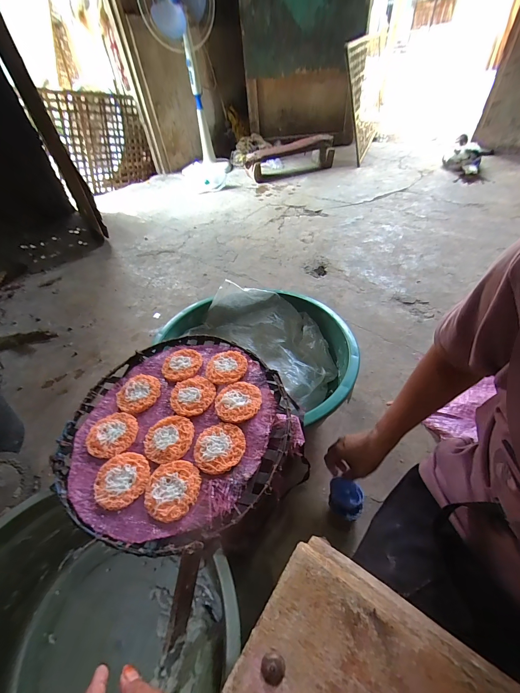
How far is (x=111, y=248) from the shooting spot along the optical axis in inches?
58.24

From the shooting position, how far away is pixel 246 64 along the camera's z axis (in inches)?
67.63

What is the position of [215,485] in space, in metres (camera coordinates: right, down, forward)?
(-0.064, 0.198, 0.412)

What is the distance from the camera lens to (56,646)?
463 millimetres

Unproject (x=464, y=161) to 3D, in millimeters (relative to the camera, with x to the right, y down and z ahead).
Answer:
(1248, -1131, 1771)

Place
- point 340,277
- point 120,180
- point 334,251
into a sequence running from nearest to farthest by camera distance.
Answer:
1. point 340,277
2. point 334,251
3. point 120,180

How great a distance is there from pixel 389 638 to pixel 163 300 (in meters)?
1.109

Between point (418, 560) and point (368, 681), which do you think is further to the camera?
point (418, 560)

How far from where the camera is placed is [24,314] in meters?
1.120

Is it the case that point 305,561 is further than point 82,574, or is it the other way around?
point 82,574

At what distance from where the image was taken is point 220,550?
1.269 feet

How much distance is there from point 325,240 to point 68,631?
145.4 cm

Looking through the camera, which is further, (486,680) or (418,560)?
(418,560)

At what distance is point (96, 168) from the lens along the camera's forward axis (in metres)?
2.021

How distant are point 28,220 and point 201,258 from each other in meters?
1.032

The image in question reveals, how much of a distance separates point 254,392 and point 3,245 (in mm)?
1877

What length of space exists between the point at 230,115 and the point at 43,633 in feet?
8.822

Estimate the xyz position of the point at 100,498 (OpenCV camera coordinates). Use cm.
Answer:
(-23.2, 22.1, 42.0)

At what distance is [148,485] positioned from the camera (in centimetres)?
42.8

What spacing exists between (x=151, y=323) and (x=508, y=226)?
1.646 meters

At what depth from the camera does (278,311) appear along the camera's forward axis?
77.0 centimetres

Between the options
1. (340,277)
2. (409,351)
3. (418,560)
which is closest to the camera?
(418,560)

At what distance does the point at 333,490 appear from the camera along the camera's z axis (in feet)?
1.825
